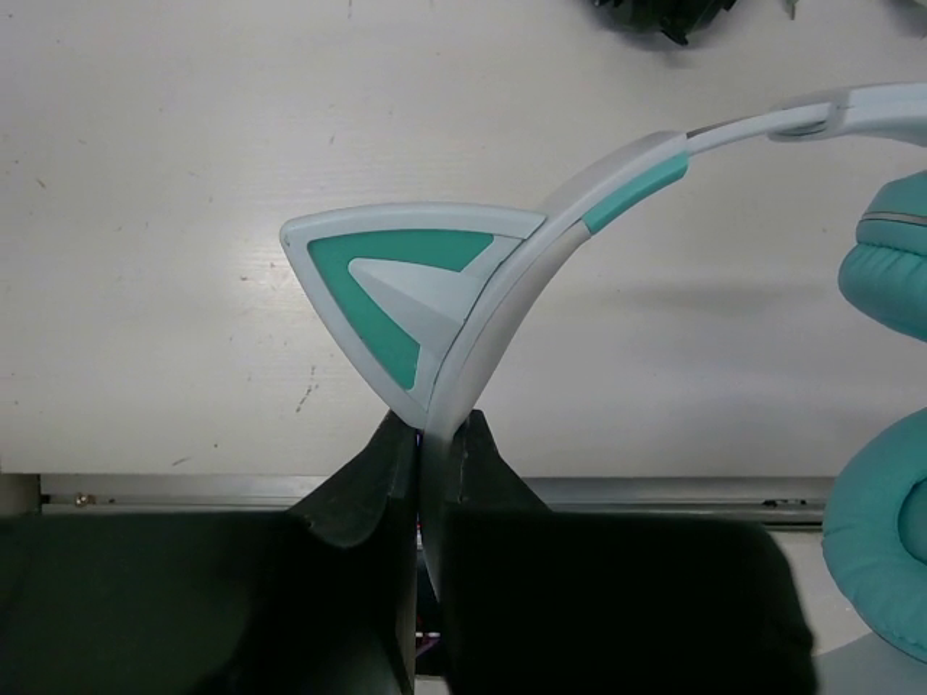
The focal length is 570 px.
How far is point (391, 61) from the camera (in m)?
0.44
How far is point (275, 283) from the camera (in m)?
0.45
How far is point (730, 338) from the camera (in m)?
0.45
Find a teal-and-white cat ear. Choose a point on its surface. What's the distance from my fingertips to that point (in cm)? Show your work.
Where the fingertips would meet: pixel (440, 416), depth ≈ 14.9 cm
Teal-and-white cat ear: pixel (394, 275), depth ≈ 11.7 cm
Forward = object depth - fingertip depth = 11.7 - 14.9 = -3.2 cm
Right of the fingertips ≈ -0.8 cm
Down from the fingertips ≈ -3.2 cm
Straight-line distance = √(forward² + right² + down²) = √((-3.2)² + (-0.8)² + (-3.2)²) = 4.6 cm
